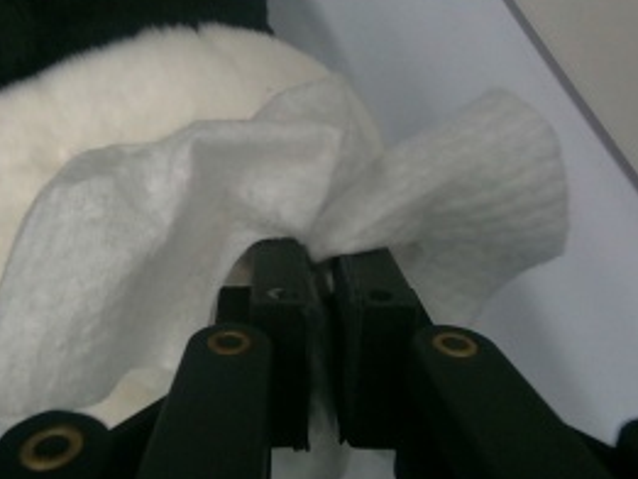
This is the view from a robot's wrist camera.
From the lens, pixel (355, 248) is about 9.4 cm away.
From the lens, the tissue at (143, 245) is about 8.4 cm away.
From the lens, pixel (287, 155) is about 8.9 cm away.
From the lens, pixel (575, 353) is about 21.9 cm away.
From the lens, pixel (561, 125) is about 23.5 cm away.
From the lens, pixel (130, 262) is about 8.4 cm away.
